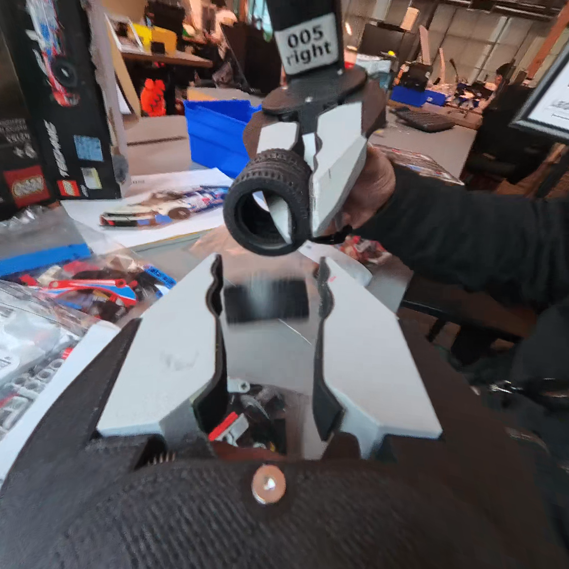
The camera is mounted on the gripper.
**Give me the range from the camera to the spot at <231, 269>. (in centimeters)**
31.9 cm

**Could you estimate how far the spot at <489, 240> is from the camera in centimeters?**
30.8 cm

**Which one is farther, camera-wise: the spot at <377, 415> or the spot at <122, 105>?**
The spot at <122, 105>

**What distance separates the spot at <98, 23> from the camera in centimeters?**
27.8 cm

